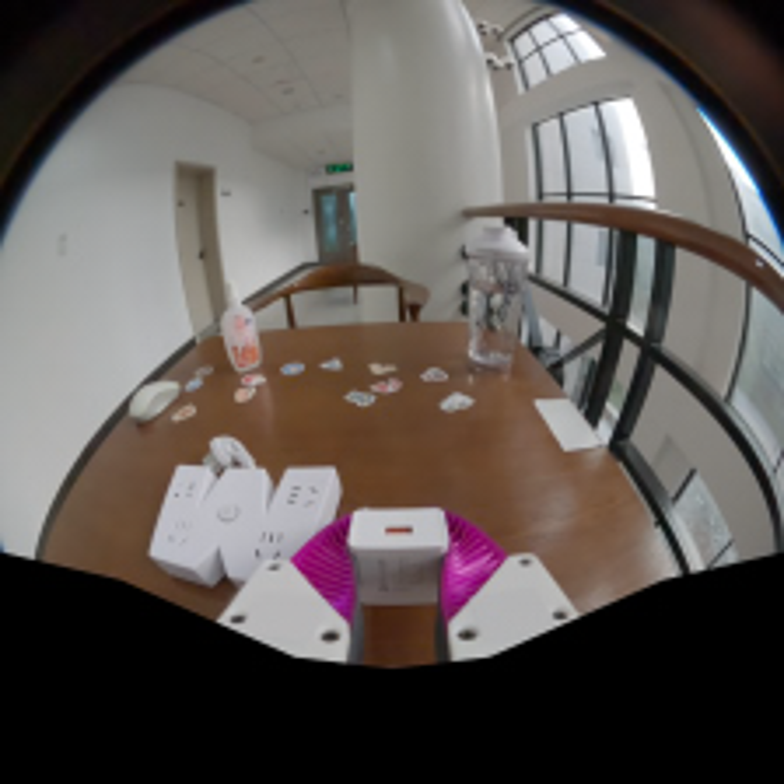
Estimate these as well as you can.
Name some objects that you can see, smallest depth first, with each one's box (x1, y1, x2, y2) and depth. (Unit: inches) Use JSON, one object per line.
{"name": "white power strip", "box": [217, 560, 350, 662], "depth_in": 2.7}
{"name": "white power strip", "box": [448, 553, 578, 662], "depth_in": 2.7}
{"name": "white power strip", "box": [150, 466, 224, 584], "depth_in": 6.5}
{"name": "white card", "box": [536, 399, 602, 452], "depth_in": 13.1}
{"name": "clear plastic water bottle", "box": [466, 228, 528, 371], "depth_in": 13.7}
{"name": "white computer mouse", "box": [130, 382, 182, 424], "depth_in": 14.4}
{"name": "small sticker", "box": [172, 406, 196, 424], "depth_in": 14.6}
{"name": "small sticker", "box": [441, 392, 472, 413], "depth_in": 14.6}
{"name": "small sticker", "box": [371, 378, 402, 396], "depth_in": 16.3}
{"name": "white pink bottle", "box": [220, 284, 262, 374], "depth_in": 17.0}
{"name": "wooden chair", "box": [245, 262, 430, 329], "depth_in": 43.5}

